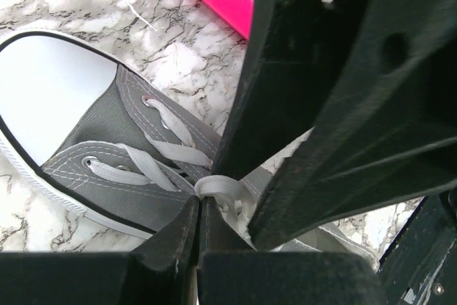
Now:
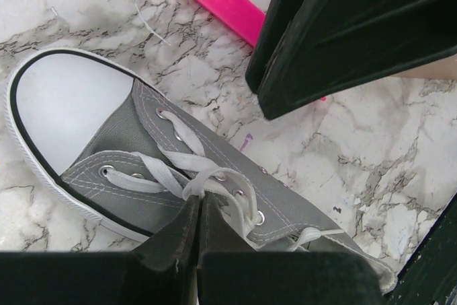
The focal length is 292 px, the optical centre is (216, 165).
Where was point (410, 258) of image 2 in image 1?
[389, 247]
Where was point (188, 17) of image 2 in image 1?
[175, 1]
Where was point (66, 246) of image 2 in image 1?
[47, 237]
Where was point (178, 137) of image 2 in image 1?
[165, 126]
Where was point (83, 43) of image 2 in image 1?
[64, 25]
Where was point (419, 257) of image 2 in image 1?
[397, 246]
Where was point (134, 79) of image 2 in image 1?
[118, 65]
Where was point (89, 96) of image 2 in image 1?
[71, 81]
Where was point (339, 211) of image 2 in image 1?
hidden
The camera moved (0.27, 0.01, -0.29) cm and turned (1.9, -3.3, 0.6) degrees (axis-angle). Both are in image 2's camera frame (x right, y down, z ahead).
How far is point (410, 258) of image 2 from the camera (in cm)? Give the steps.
Match in image 1: (389, 247)
Lens distortion: small
With the camera's turn undone = (389, 247) rotated by (-1.9, 3.3, -0.6) degrees = (415, 259)
Shift in x = 415 − 410 = 5 px, too small to triangulate
Depth by eye ≈ 29.1 cm
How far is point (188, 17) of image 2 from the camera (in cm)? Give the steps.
Match in image 1: (175, 1)
Lens distortion: small
With the camera's turn undone = (175, 1) rotated by (-1.9, 3.3, -0.6) degrees = (191, 15)
Shift in x = 191 − 188 = 3 px, too small to triangulate
Depth by eye ≈ 23.5 cm
